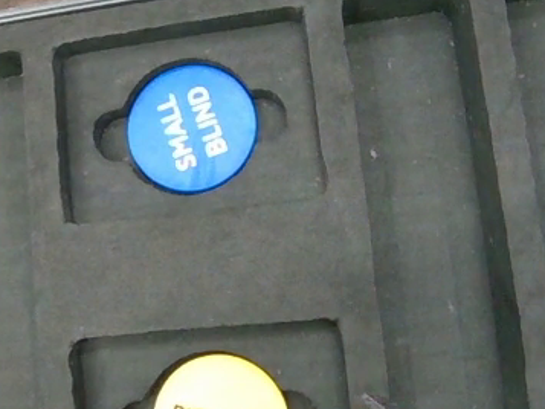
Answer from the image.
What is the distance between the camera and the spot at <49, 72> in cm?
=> About 23.5 cm
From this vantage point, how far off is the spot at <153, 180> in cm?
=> About 24.3 cm
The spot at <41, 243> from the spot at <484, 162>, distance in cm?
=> About 15.3 cm
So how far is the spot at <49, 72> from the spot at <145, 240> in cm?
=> About 7.2 cm
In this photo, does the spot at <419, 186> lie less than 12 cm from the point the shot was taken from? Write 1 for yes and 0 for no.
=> 0
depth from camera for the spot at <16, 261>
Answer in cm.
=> About 24.5 cm
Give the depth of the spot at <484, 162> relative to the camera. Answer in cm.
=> About 23.4 cm
